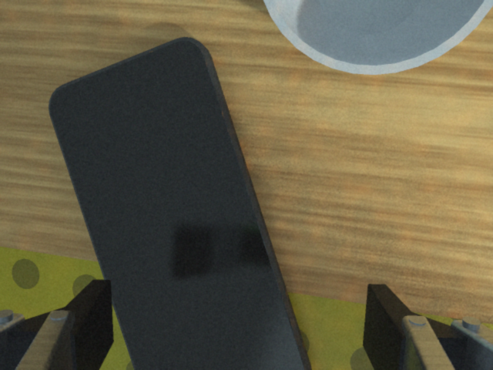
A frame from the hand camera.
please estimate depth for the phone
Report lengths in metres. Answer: That's 0.185m.
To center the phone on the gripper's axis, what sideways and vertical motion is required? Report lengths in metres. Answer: Roughly 0.027m to the left and 0.024m up.
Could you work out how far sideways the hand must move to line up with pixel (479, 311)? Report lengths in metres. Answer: Probably 0.096m to the right.
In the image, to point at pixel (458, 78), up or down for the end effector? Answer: That's a move up.
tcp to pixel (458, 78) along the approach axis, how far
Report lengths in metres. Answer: 0.034m from the fingertips.
